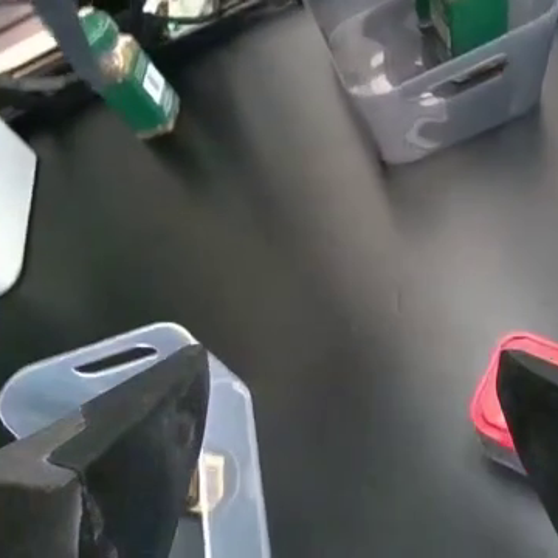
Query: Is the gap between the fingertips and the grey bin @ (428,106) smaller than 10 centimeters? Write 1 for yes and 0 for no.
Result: 0
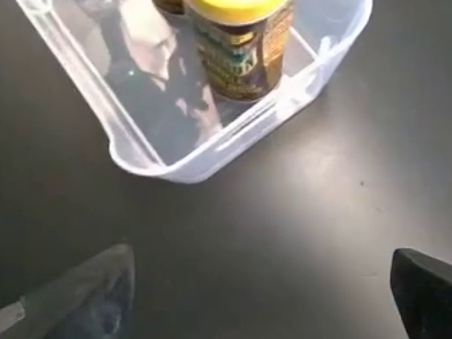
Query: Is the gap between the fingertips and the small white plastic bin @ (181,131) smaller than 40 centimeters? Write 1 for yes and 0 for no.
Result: 1
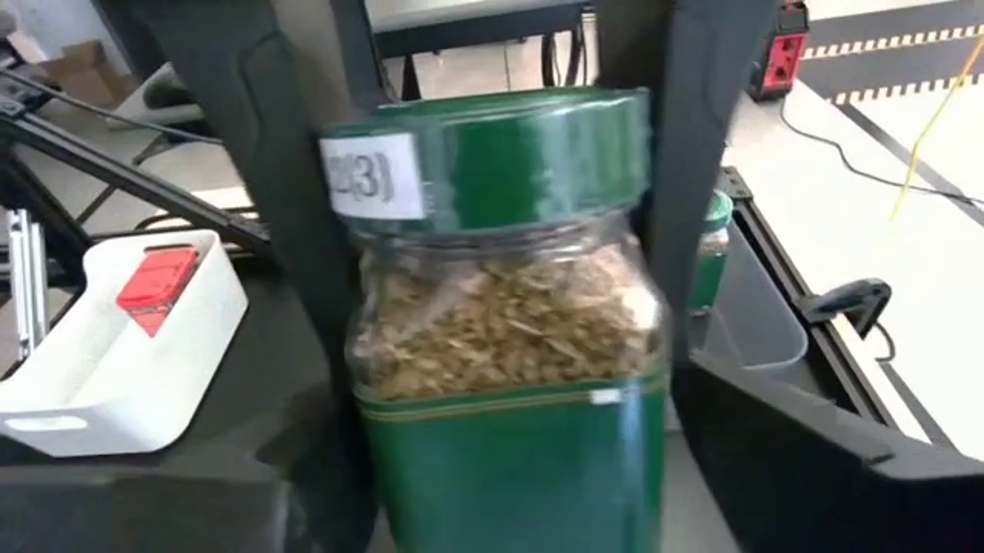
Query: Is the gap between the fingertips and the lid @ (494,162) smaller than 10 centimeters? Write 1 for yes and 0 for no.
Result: 1
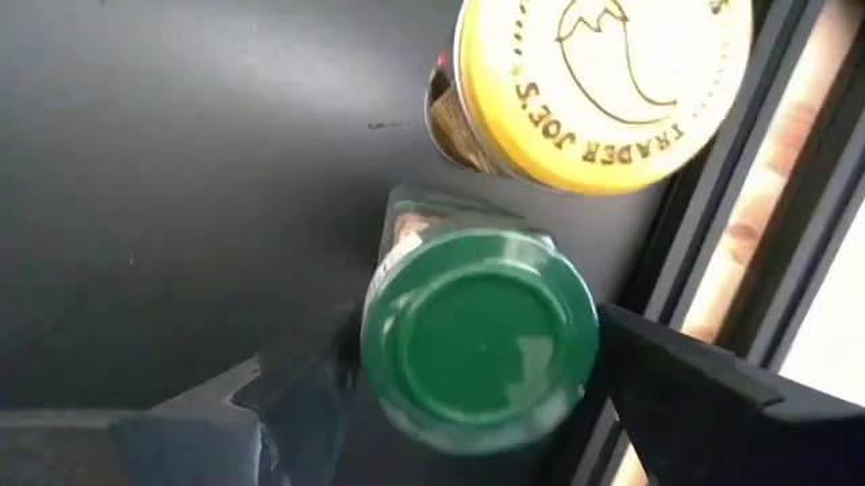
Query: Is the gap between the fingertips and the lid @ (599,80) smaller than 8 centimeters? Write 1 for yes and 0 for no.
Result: 1
